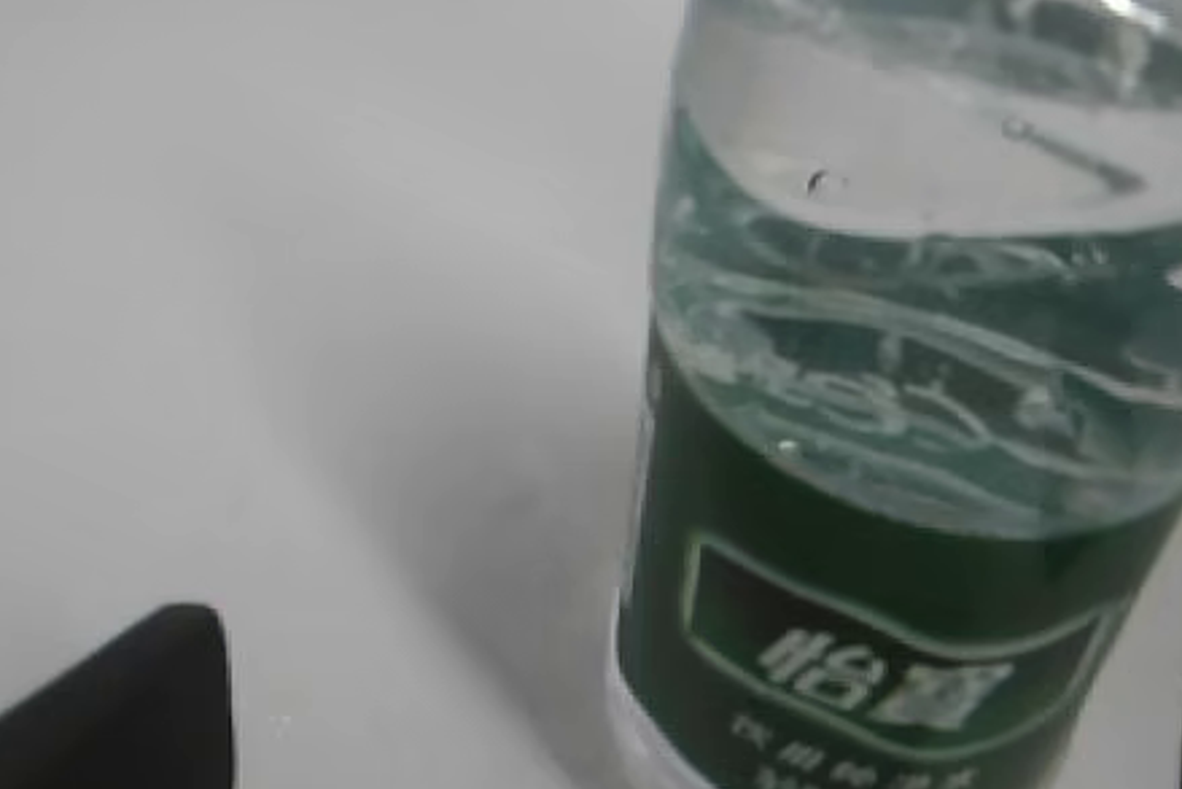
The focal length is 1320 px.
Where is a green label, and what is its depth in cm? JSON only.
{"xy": [876, 679], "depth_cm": 11.6}
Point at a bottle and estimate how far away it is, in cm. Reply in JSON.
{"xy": [852, 410], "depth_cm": 10.4}
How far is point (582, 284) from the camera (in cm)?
24.0
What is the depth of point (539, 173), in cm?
26.4
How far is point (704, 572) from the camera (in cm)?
12.0
